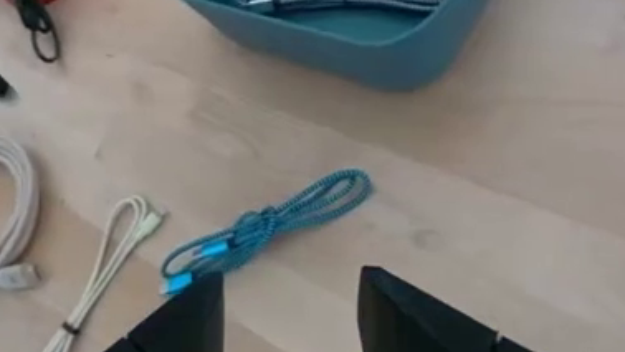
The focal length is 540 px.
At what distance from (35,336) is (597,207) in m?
0.386

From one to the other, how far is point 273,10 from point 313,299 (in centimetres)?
21.3

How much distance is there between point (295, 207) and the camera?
342 mm

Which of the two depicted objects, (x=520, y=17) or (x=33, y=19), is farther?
(x=33, y=19)

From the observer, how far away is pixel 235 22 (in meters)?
0.353

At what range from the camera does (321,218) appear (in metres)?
0.339

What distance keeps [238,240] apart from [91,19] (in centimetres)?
29.5

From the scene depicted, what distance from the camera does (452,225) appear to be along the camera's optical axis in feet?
1.039

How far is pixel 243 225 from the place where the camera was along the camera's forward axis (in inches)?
13.44

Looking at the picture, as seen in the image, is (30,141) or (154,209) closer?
(154,209)

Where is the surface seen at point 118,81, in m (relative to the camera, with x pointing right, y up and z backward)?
(-0.169, 0.082, -0.449)

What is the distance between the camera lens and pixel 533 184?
311 millimetres

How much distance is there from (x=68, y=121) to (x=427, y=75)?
1.012ft

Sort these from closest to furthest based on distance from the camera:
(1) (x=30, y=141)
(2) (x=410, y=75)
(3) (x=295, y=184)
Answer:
(2) (x=410, y=75) < (3) (x=295, y=184) < (1) (x=30, y=141)

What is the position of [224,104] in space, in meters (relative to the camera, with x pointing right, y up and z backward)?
(-0.068, 0.054, -0.402)

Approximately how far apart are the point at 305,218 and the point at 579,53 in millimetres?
183

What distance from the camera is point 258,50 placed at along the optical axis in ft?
1.307

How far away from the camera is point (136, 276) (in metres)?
0.373

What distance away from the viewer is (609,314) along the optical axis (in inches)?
10.96

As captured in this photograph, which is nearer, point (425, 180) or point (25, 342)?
point (425, 180)

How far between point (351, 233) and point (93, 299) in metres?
0.198

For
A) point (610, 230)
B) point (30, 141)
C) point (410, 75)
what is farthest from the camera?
point (30, 141)

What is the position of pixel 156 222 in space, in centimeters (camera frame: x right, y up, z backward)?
(-11.5, -3.4, -37.9)
